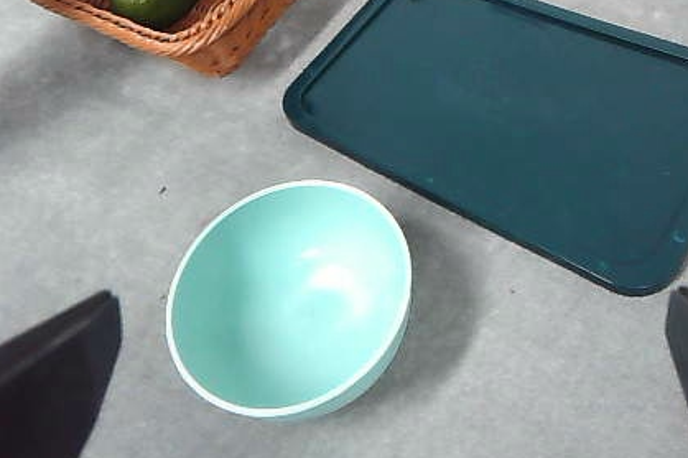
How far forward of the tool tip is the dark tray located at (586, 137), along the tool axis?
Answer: The dark tray: 296 millimetres.
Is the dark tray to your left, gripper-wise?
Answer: no
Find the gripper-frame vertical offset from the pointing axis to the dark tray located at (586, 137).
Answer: You'd move 85 millimetres down.
